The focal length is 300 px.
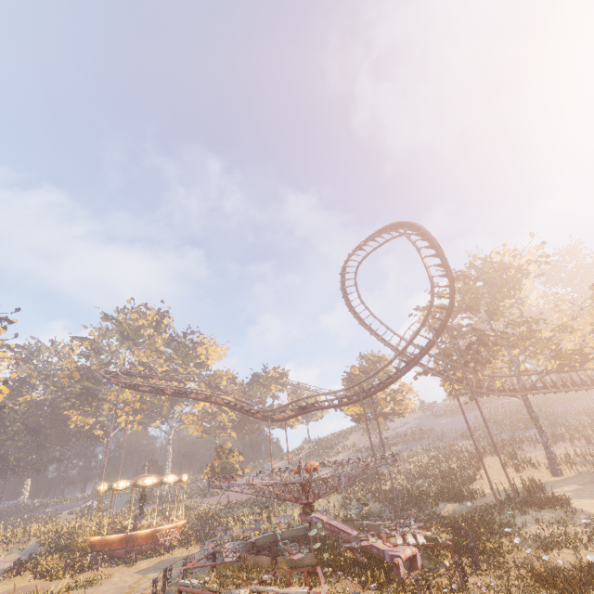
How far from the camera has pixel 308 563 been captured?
11.3 m

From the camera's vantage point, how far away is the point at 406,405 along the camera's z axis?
4259 centimetres

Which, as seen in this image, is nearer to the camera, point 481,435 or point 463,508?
point 463,508

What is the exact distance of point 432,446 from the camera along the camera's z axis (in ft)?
147

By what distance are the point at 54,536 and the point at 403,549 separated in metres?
37.2

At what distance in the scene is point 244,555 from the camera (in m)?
12.7

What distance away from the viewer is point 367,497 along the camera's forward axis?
30.0m

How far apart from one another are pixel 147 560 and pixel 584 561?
79.9 ft

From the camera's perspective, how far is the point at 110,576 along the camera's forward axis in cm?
1703

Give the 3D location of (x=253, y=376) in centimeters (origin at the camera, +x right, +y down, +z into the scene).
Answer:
(-915, 1682, 6294)

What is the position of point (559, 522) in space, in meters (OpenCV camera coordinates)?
(12.18, 10.46, 13.80)

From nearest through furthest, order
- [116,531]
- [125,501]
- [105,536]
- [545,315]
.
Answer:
[105,536], [116,531], [125,501], [545,315]

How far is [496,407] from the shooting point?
56.2 metres

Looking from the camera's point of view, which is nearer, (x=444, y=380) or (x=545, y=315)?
(x=444, y=380)

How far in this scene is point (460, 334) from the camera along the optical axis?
31.0m

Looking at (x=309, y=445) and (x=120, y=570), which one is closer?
(x=120, y=570)

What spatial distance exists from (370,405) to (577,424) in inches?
1005

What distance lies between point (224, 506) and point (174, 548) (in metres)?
14.4

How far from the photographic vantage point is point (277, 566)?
451 inches

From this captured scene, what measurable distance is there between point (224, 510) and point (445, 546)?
30679 mm

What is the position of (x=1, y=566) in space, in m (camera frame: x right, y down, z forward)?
(-27.95, 25.49, 28.08)

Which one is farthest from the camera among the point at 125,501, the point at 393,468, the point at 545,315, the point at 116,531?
the point at 545,315

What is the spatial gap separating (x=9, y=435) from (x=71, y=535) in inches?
1295
